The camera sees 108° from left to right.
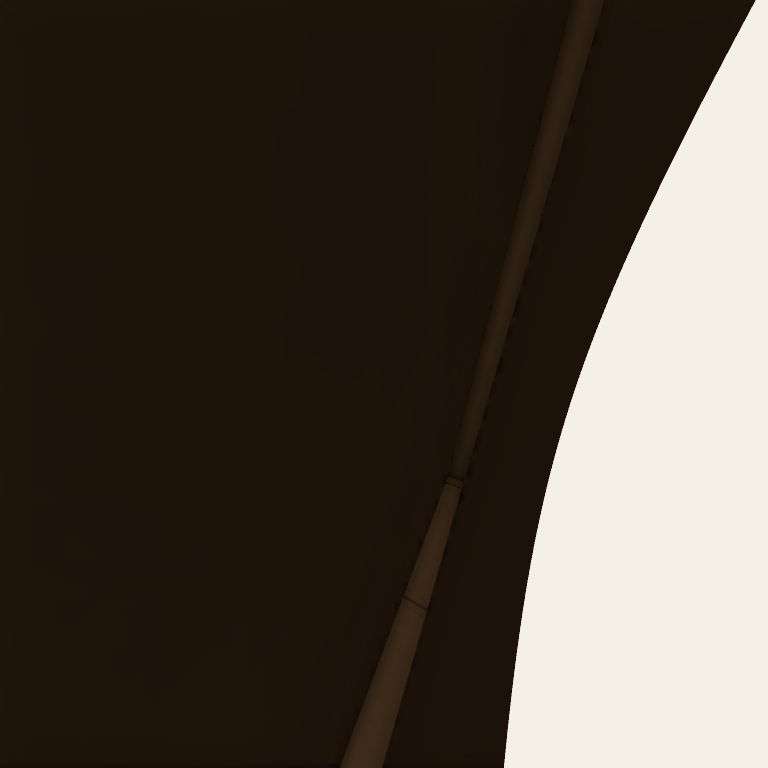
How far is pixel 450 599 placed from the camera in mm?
64

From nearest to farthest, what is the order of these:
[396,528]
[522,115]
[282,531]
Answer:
[282,531] → [396,528] → [522,115]

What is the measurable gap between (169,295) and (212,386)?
0.091 ft

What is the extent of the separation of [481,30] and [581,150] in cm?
25.8

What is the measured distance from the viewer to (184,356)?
0.074 meters

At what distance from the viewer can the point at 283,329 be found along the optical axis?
104mm

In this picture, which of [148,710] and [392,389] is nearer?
[148,710]

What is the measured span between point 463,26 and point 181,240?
0.244 m

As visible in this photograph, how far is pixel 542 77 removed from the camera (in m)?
0.616

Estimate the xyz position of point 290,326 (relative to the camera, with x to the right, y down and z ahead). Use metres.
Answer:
(-0.036, -0.022, 0.106)

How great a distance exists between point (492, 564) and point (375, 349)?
0.164m

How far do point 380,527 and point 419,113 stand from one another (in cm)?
37.4

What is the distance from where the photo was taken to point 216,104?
6.5 centimetres

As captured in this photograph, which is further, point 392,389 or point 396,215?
point 392,389

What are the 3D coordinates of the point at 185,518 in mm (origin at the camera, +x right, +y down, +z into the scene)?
(-62, 42, 87)

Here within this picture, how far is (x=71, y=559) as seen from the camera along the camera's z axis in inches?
2.47

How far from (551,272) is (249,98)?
0.285 ft

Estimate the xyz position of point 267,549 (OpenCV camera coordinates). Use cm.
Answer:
(-5.6, 7.9, 13.2)

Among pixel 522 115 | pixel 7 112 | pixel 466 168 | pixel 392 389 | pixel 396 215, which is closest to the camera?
pixel 7 112

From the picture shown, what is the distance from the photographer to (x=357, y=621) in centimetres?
35.8

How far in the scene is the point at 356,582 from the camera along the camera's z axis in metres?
0.301

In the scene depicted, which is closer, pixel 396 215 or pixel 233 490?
pixel 233 490

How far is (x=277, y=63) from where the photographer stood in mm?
75
